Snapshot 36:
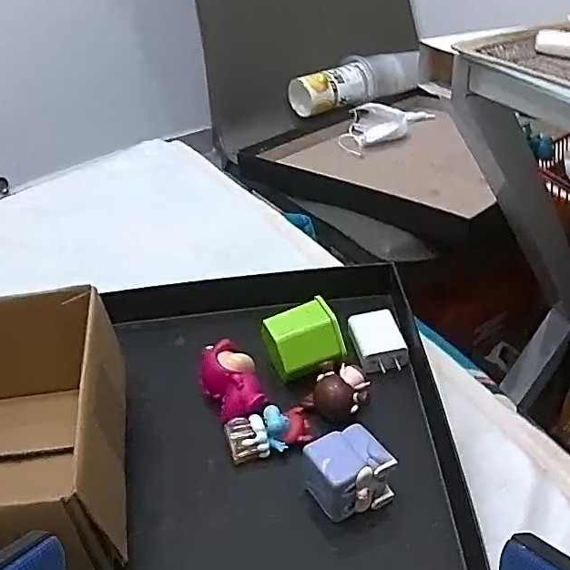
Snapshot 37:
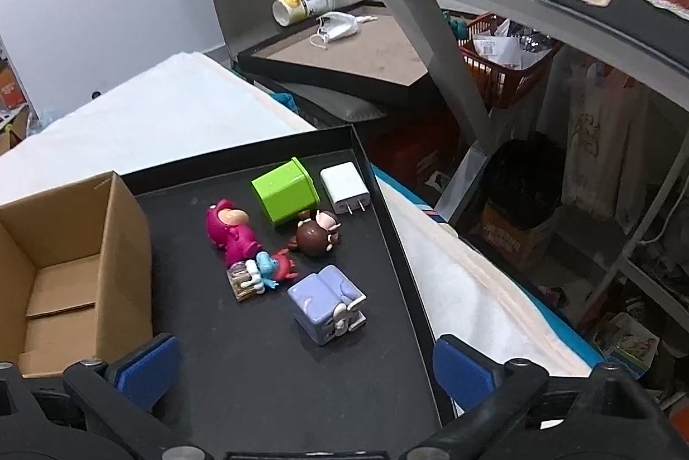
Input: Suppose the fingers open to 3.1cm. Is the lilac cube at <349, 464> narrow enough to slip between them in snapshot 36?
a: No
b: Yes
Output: a: No
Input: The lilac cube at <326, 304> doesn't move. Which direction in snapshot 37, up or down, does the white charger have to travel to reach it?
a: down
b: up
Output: a: down
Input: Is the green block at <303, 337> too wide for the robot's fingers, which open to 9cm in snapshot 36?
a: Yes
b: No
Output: b: No
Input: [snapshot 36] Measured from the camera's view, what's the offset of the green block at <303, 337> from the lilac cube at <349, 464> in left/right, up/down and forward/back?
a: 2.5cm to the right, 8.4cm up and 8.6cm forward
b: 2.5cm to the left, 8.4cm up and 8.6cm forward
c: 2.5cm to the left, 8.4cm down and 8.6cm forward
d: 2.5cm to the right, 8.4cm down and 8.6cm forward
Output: b: 2.5cm to the left, 8.4cm up and 8.6cm forward
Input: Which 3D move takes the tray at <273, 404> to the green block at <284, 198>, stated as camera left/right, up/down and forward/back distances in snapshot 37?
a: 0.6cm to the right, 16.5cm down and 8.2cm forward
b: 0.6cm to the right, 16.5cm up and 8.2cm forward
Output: b: 0.6cm to the right, 16.5cm up and 8.2cm forward
